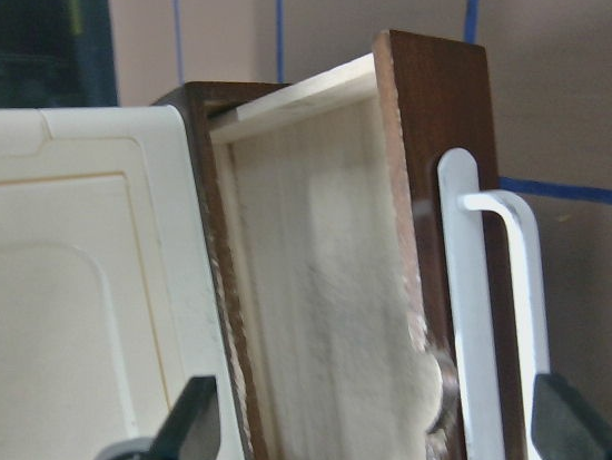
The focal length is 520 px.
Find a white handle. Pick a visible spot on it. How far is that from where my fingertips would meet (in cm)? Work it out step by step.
Where the fingertips would meet: at (373, 381), depth ≈ 15.9 cm
White handle: at (464, 202), depth ≈ 22.8 cm
Ahead = object depth − fingertip depth = 22.8 − 15.9 = 6.9 cm
Right of the fingertips ≈ 4.5 cm
Down from the fingertips ≈ -6.2 cm
Total distance = √(ahead² + right² + down²) = √(6.9² + 4.5² + (-6.2)²) = 10.3 cm
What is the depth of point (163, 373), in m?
0.293
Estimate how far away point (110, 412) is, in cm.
27.4
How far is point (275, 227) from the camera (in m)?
0.389
